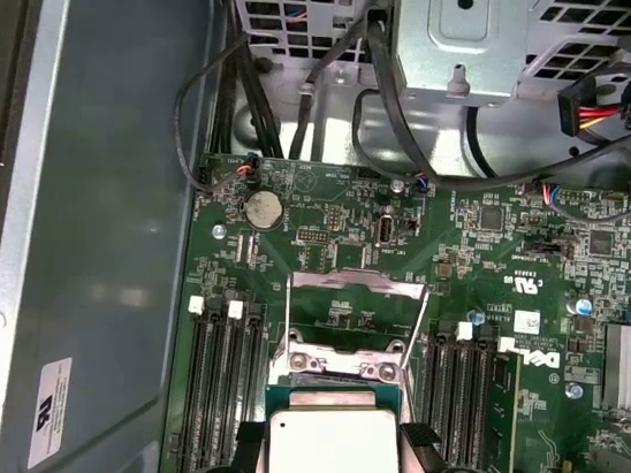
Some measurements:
> In terms of distance to the camera, which is greater: the held cpu located at (334, 458) or the cpu cover located at (357, 283)? Use a full sentence.
Comparing the cpu cover located at (357, 283) and the held cpu located at (334, 458), the more distant object is the cpu cover.
> If I'm looking through this camera, how far away is the spot at pixel (342, 396)? Use a full sentence.
The spot at pixel (342, 396) is at a depth of 0.149 m.
> I'd like to know the distance between the held cpu located at (334, 458) and the cpu cover located at (357, 283). Use a full sentence.
Measured point to point, the held cpu located at (334, 458) and the cpu cover located at (357, 283) are 0.113 m apart.
